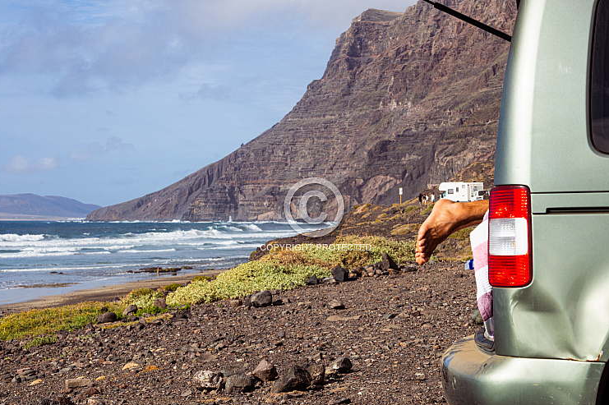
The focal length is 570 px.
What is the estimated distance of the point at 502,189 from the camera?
2.50 meters

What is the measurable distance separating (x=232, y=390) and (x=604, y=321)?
393 centimetres

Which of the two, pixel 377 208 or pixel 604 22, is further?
pixel 377 208

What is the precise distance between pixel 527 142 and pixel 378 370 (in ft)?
12.5

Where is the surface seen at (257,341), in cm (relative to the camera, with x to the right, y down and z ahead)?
(-63, 187, 770)

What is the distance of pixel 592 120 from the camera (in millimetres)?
2414

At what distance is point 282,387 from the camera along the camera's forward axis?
522 centimetres

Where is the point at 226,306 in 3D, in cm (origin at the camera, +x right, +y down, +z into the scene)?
(-149, 199, 1095)

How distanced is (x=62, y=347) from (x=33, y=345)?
689 millimetres

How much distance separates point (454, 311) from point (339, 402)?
4041 millimetres

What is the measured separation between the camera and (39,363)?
810 centimetres

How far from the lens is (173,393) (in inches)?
226

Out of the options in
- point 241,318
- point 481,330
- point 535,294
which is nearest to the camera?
point 535,294

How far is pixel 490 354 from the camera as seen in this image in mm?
2621

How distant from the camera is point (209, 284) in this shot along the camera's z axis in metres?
13.5

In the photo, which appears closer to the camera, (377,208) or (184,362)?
(184,362)

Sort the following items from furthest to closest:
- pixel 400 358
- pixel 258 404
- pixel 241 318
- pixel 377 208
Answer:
pixel 377 208 → pixel 241 318 → pixel 400 358 → pixel 258 404

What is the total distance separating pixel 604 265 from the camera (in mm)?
2325

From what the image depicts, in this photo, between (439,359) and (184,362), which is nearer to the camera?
(439,359)

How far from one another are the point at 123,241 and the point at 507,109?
6986cm

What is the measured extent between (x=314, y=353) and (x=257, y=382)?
1175mm

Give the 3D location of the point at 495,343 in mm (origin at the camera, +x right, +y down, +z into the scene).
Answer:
(862, 637, 2558)

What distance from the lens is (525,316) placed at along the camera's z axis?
2.42m
